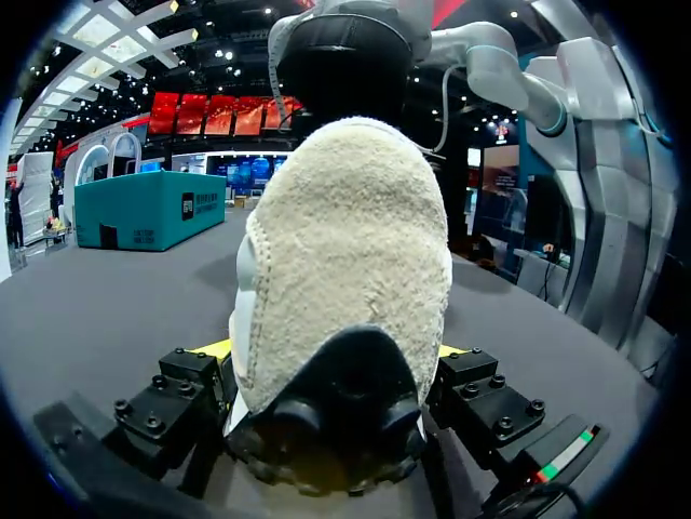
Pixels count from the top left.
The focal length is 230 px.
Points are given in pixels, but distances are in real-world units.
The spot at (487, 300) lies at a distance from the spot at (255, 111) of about 669.0 centimeters.
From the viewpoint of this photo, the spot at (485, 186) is 353.6 centimeters away.
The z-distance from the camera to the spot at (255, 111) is 498.1 centimeters.
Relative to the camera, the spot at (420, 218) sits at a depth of 6.1 centimeters.
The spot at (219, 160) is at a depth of 525.5 centimeters.
